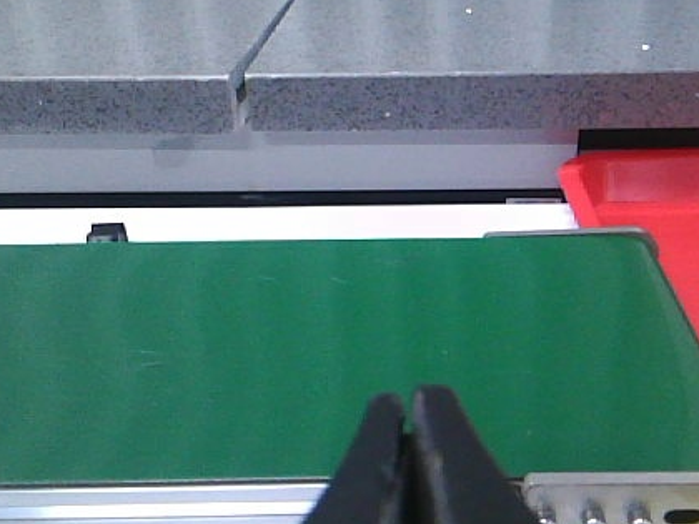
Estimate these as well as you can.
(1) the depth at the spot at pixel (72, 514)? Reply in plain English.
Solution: It's about 26.3 centimeters away.
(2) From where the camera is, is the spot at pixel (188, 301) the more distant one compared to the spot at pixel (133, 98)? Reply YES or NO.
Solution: NO
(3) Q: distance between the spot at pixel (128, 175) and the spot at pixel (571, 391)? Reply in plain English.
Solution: Close to 39.2 centimeters.
